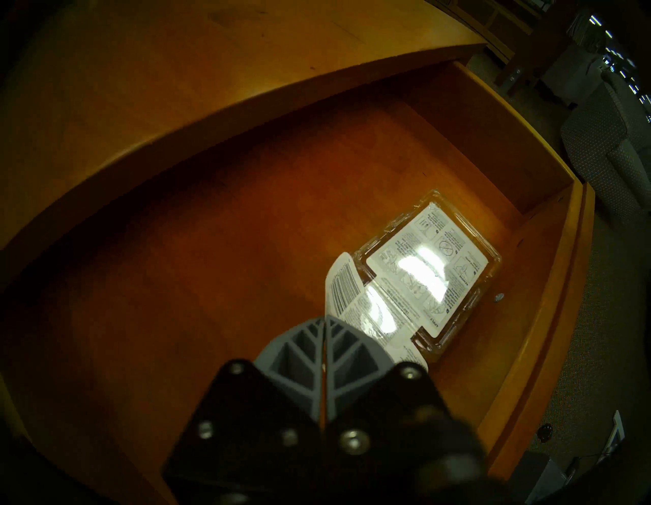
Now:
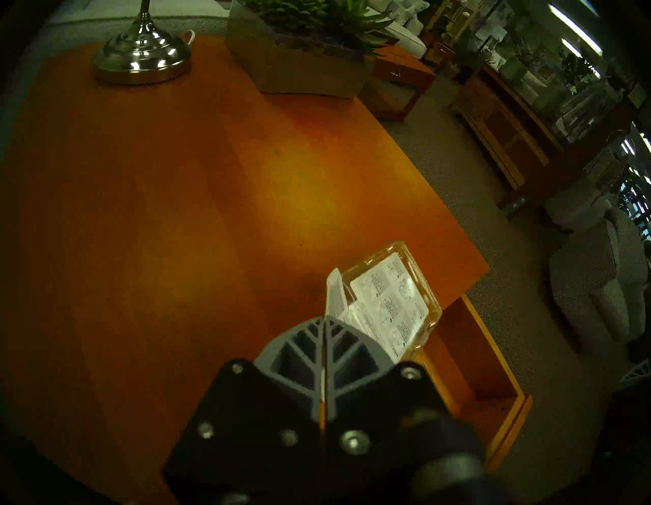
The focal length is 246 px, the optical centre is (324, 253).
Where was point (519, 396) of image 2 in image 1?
[576, 181]
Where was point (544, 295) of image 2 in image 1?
hidden
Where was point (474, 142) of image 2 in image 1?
hidden
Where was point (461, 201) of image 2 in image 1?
hidden
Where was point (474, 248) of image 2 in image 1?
[459, 24]
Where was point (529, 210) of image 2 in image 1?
[528, 86]
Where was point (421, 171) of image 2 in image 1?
hidden
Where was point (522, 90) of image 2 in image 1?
out of view
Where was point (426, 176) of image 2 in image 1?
hidden
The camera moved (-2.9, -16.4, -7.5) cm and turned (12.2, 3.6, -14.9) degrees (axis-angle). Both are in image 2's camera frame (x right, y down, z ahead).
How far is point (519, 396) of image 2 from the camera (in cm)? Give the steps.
In image 1: (576, 181)
Lens distortion: too large to triangulate
Estimated depth: about 29.8 cm
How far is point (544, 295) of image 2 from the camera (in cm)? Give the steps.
In image 1: hidden, so can't triangulate
Estimated depth: about 159.4 cm
